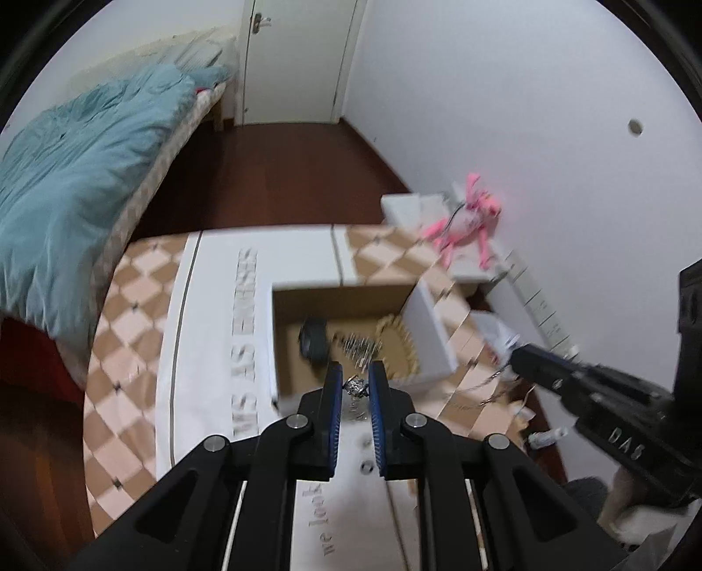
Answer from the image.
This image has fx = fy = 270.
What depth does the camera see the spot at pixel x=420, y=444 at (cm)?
6.7 cm
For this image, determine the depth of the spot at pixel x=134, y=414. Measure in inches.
8.3 in
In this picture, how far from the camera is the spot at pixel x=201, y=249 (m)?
0.371 m
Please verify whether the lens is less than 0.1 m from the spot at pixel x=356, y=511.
no
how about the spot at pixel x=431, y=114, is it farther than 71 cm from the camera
yes
